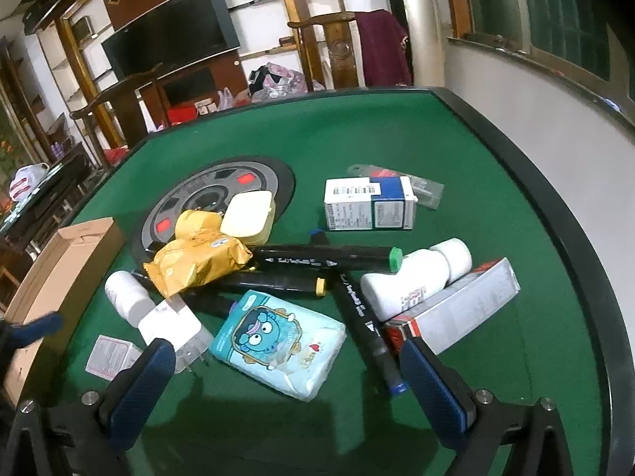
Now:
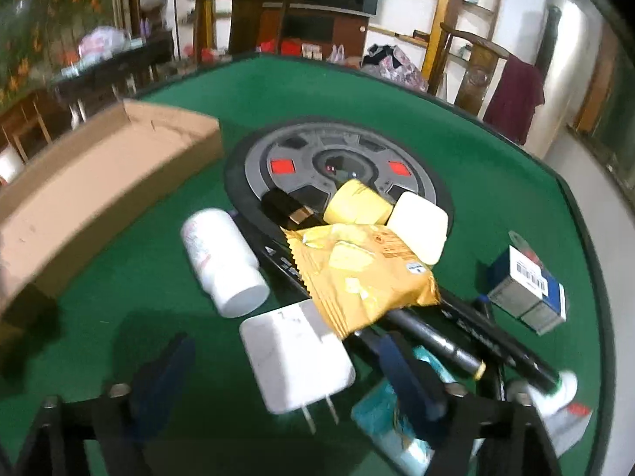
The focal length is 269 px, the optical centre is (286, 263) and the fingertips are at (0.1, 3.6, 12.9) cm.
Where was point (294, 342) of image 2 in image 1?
[163, 321]
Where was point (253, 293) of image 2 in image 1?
[143, 305]
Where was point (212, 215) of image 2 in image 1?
[115, 275]
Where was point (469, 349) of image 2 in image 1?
[305, 275]
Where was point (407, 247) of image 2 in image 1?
[218, 233]
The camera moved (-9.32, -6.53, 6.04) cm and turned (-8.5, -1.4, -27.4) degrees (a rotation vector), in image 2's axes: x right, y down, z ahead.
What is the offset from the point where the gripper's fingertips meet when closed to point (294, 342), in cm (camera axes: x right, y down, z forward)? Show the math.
Same point in image 1: (163, 321)
Lens distortion: too large to triangulate
Depth by eye: about 12.5 cm
Right of the camera = (x - centre x) * depth / focal length = (294 - 286) * 12.5 / 269 = 0.4 cm
Down from the camera = (y - centre y) * depth / focal length = (342 - 263) * 12.5 / 269 = 3.7 cm
Offset = (right, down, depth) - fingertips = (0.4, 3.7, 12.5) - (0.1, 3.6, 12.9) = (0.3, 0.1, -0.4) cm
Is that point where the fingertips would close? yes
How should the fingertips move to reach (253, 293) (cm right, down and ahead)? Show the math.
Same point in image 1: (143, 305)
Lens distortion: too large to triangulate
Depth by eye: about 14.0 cm
Right of the camera = (x - centre x) * depth / focal length = (253 - 286) * 14.0 / 269 = -1.7 cm
Down from the camera = (y - centre y) * depth / focal length = (293 - 263) * 14.0 / 269 = 1.6 cm
Offset = (right, down, depth) - fingertips = (-1.7, 1.6, 14.0) - (0.1, 3.6, 12.9) = (-1.8, -2.0, 1.1) cm
Is that point where the fingertips would close? no
